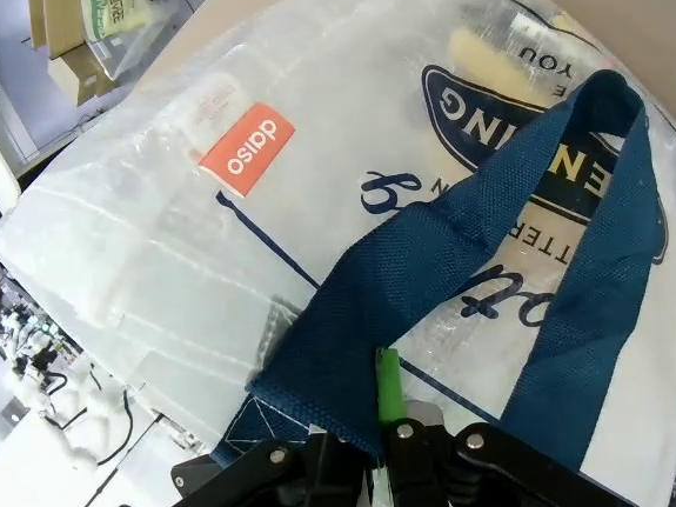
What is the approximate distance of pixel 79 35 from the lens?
153.7 cm

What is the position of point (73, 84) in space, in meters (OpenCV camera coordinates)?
(-1.309, -0.859, 1.720)

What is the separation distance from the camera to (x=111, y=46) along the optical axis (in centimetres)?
167.5

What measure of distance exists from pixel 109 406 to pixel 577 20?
2662 millimetres

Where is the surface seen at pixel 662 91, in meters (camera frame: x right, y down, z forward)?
(0.216, -0.111, 0.210)

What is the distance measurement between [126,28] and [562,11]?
1615mm

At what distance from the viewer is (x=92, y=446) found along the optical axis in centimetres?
200.7

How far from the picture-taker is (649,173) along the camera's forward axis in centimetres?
18.2

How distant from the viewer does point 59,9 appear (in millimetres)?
1329

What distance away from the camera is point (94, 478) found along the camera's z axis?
219.2cm

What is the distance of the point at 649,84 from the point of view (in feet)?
0.70

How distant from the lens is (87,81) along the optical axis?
5.756 feet
